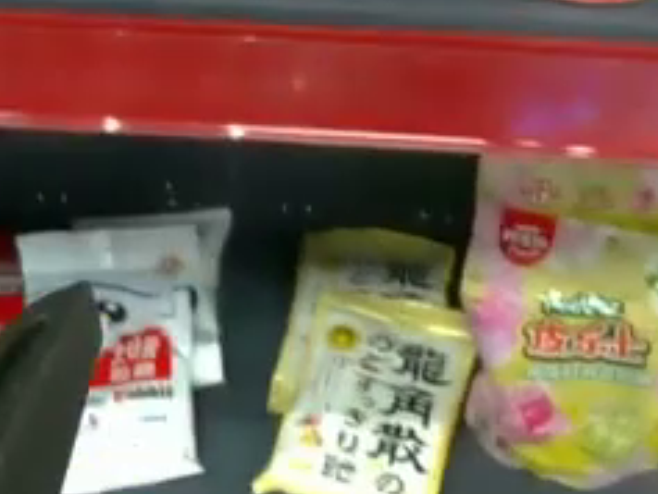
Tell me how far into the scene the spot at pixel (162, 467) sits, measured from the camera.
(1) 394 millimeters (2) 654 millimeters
2

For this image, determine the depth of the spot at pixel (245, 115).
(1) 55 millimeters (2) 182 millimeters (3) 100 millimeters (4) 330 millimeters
4

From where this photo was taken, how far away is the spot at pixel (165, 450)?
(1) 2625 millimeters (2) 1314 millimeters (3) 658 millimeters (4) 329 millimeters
3

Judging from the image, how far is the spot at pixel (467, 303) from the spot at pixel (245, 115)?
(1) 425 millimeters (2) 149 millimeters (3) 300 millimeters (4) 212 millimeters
3

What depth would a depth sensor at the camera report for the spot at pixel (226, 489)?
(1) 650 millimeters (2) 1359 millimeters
1

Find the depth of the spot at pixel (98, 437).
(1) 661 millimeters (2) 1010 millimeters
1

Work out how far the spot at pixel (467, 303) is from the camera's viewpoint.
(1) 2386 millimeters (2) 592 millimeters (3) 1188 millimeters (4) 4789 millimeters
2

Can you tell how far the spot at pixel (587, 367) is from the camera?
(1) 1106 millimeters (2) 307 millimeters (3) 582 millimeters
3

